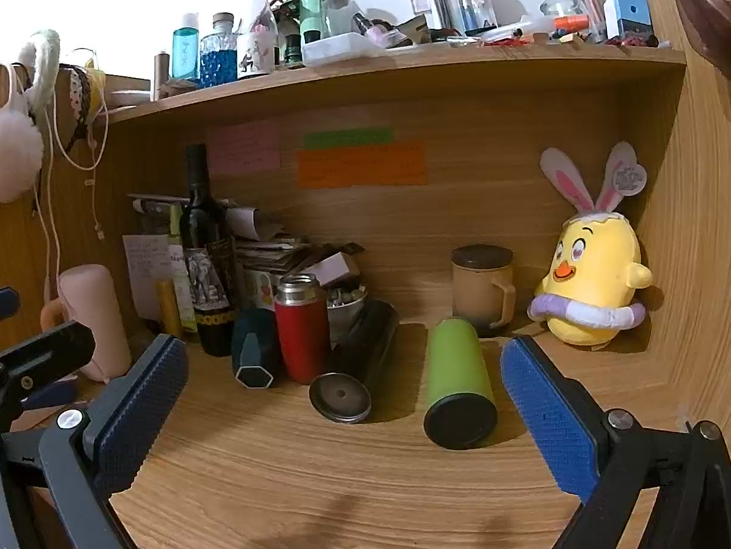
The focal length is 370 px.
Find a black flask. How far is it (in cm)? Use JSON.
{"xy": [359, 371], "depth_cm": 35.5}
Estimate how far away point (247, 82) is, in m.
0.374
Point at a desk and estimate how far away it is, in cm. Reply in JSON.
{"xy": [350, 510], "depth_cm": 23.3}
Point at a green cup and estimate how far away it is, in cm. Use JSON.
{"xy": [455, 384], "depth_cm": 29.6}
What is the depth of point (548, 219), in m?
0.513
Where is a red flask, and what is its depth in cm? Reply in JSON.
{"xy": [302, 328], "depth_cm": 40.8}
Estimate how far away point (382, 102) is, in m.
0.550
